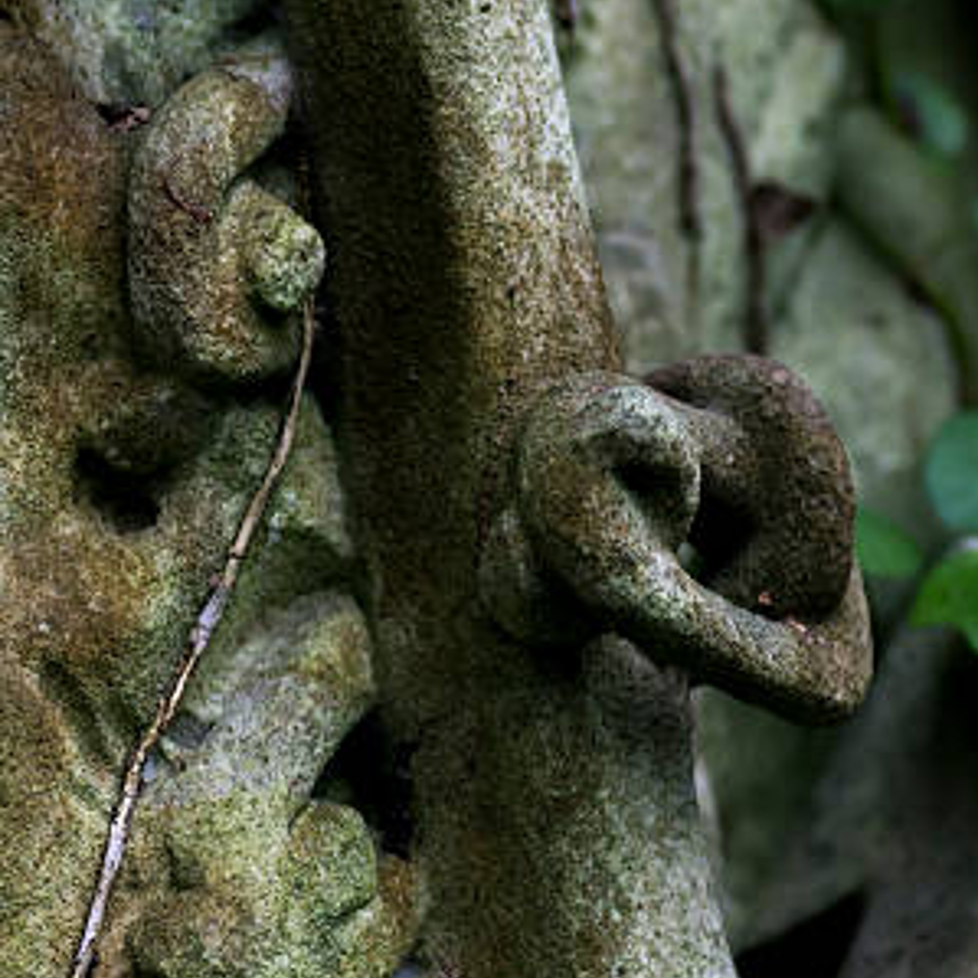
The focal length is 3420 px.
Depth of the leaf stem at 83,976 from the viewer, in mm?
674 mm
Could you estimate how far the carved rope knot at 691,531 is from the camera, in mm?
718 mm
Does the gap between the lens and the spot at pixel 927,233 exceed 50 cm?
yep
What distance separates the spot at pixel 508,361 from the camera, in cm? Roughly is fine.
71 cm
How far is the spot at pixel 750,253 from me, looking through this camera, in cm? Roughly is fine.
94 cm
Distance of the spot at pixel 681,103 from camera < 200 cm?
yep
